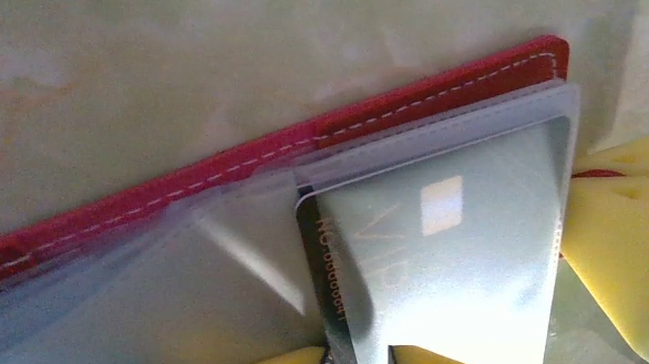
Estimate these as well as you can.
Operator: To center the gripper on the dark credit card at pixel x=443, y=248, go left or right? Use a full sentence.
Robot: Aligning the TCP with the dark credit card at pixel x=443, y=248 requires a shift to the right.
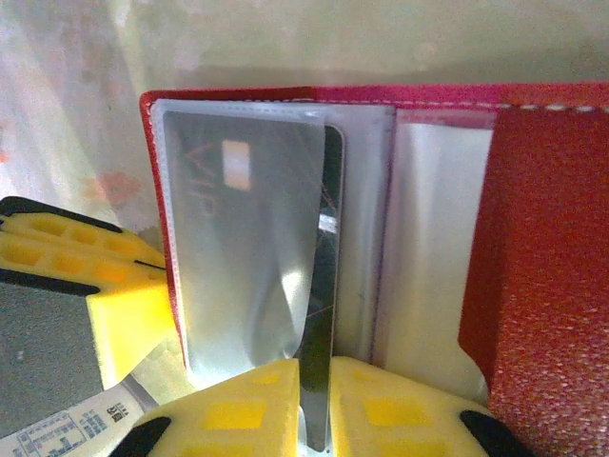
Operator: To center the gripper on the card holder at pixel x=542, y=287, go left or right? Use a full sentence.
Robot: Aligning the TCP with the card holder at pixel x=542, y=287 requires a shift to the right.
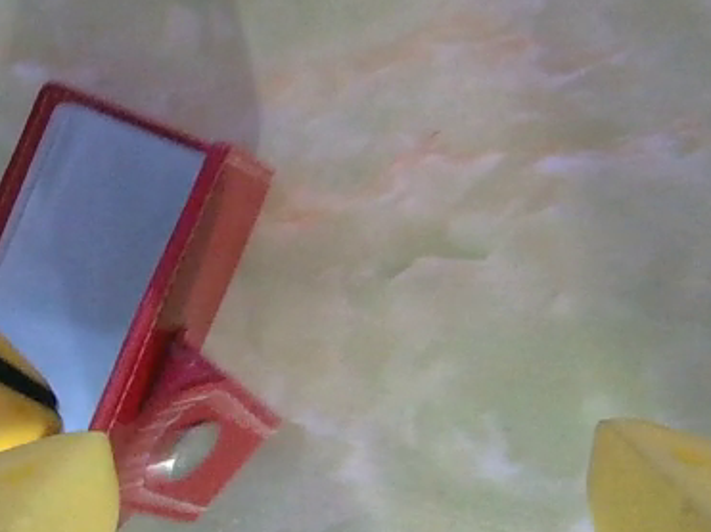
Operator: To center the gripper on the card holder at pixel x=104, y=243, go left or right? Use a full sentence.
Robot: Aligning the TCP with the card holder at pixel x=104, y=243 requires a shift to the left.
